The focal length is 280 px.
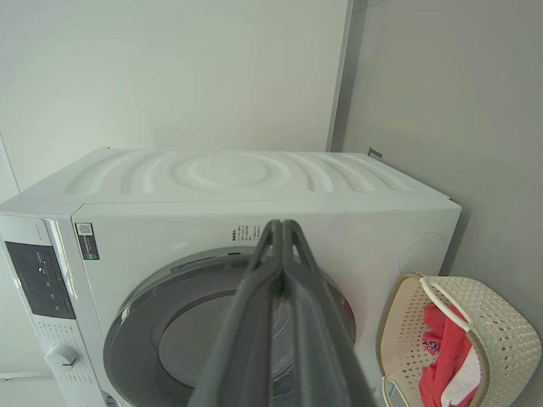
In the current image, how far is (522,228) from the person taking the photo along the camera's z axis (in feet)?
1.186

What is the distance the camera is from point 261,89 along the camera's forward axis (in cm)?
75.3

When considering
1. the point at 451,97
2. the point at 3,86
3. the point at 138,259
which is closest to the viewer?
the point at 138,259

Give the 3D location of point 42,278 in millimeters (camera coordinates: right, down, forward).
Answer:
(-290, 96, 341)

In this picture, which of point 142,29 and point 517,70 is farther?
point 142,29

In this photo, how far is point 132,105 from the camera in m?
0.710

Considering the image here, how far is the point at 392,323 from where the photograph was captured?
18.72 inches

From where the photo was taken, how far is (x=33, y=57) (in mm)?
630

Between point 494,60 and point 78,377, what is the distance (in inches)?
31.14

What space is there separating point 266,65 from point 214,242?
56.3cm

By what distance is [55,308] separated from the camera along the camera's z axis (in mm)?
360

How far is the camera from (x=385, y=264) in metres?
0.432

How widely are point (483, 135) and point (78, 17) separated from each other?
2.877 ft

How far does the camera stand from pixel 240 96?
2.475 ft

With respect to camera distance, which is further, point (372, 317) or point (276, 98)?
point (276, 98)

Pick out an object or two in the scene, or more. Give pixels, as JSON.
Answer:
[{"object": "machine", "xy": [227, 181]}, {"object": "basket", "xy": [499, 333]}]

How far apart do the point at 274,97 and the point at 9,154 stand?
715 millimetres

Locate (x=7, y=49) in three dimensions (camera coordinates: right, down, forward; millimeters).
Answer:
(-624, -364, 616)
